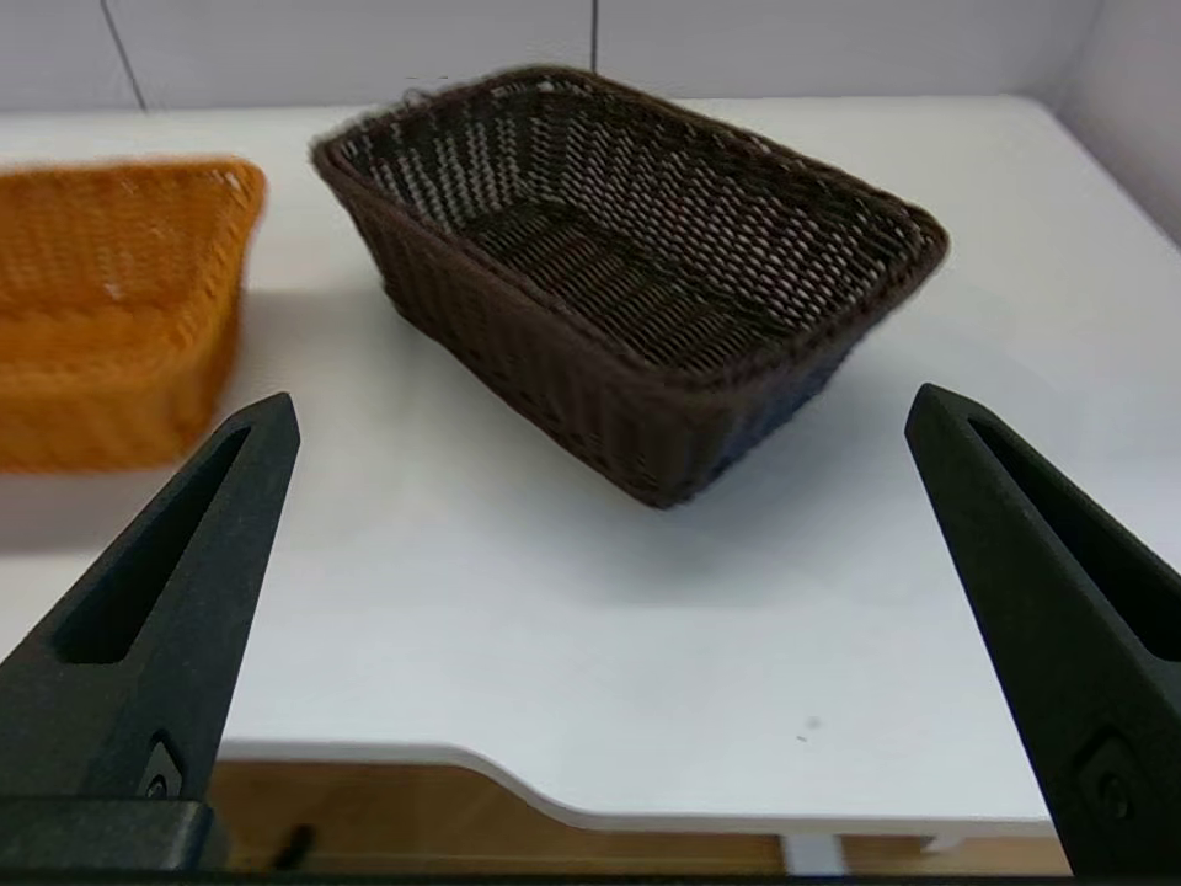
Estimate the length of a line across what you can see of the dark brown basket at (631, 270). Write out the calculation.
Actual size ≈ 18.1 cm
Edges: (486, 384), (698, 113)
Size in pixels = sqrt((698 - 486)^2 + (384 - 113)^2) = 344 px
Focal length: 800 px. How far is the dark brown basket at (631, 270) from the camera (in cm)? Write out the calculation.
Depth = focal length * actual size / size in pixels = 800 * 18.1 / 344 = 42.1 cm
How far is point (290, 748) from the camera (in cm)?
27.3
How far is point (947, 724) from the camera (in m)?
0.268
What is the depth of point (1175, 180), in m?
0.526
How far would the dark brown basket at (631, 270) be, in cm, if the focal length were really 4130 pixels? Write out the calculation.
Depth = focal length * actual size / size in pixels = 4130 * 18.1 / 344 = 217.3 cm
